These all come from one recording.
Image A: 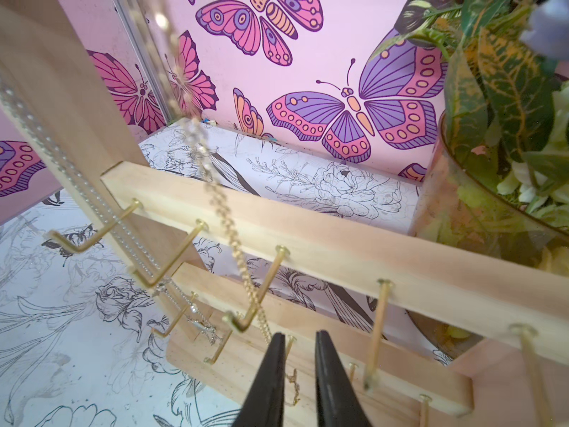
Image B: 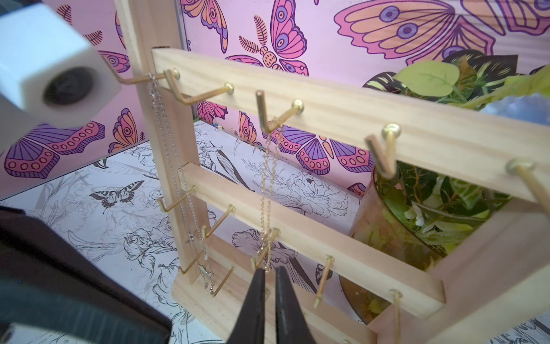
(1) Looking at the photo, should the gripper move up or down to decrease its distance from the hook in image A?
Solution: up
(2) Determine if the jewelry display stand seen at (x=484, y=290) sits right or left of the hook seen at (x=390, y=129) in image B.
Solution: right
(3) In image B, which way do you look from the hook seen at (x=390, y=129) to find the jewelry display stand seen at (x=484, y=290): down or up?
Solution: down
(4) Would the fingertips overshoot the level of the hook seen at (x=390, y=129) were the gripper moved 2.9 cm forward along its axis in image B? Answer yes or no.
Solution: Yes.
